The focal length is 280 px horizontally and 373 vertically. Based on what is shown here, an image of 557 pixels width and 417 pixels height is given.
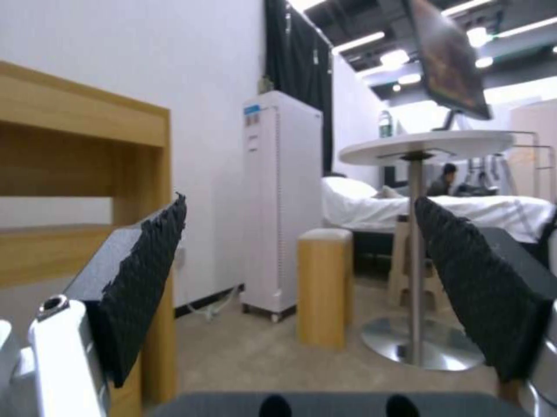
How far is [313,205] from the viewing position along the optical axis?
186.2 cm

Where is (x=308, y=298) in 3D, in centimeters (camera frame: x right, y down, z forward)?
(14.1, 32.7, 135.4)

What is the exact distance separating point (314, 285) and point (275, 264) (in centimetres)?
33.2

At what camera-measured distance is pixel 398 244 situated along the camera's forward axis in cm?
178.0

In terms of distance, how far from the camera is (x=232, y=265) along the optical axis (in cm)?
212.9

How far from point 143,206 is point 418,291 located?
118.1cm

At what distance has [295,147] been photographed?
167.4 cm

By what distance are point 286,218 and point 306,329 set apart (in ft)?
1.640

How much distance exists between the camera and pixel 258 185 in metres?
1.655

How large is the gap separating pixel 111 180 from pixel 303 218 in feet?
3.558

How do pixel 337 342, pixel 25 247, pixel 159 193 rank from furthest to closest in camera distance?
pixel 337 342, pixel 159 193, pixel 25 247

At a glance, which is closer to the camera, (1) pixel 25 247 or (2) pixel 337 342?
(1) pixel 25 247

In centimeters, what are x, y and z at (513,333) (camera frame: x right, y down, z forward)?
(6.5, 2.6, 7.7)

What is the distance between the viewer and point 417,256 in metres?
1.263

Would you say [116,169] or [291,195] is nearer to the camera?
[116,169]

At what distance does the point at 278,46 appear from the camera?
251.8 centimetres

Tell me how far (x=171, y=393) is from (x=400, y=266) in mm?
1437

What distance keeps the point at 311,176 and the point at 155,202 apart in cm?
109.0

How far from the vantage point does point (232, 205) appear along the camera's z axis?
215.6 centimetres

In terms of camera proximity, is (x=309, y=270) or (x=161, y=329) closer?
(x=161, y=329)

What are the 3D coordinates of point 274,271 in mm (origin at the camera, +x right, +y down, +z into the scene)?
(-31, 272, 1613)

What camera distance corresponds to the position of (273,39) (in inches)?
99.24

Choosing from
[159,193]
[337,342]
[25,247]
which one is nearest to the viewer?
[25,247]
